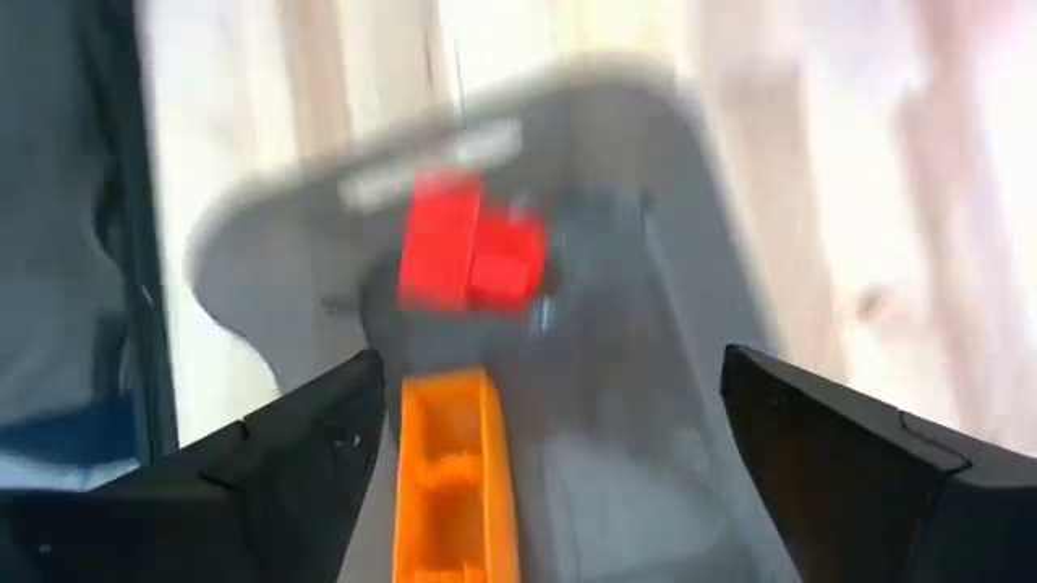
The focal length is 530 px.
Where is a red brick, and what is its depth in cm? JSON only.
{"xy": [472, 243], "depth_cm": 14.3}
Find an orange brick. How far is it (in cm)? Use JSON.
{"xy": [456, 476], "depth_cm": 17.6}
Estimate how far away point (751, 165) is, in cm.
19.8
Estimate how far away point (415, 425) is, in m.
0.19
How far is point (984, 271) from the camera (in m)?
0.18
